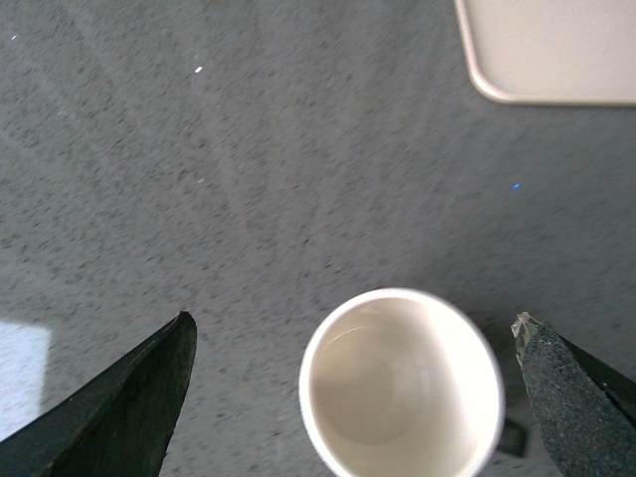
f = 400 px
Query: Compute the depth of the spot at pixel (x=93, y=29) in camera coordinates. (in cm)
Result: It's about 34.2 centimeters away.
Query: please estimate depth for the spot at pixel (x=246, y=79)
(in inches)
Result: That's 13.1 inches.
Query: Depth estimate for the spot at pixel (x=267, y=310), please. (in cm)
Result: Looks like 27.0 centimeters.
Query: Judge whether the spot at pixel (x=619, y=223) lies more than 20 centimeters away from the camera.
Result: Yep
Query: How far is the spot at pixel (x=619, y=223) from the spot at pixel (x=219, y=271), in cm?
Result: Looks like 31.3 centimeters.
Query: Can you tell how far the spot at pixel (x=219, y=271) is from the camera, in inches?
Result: The depth is 10.8 inches.
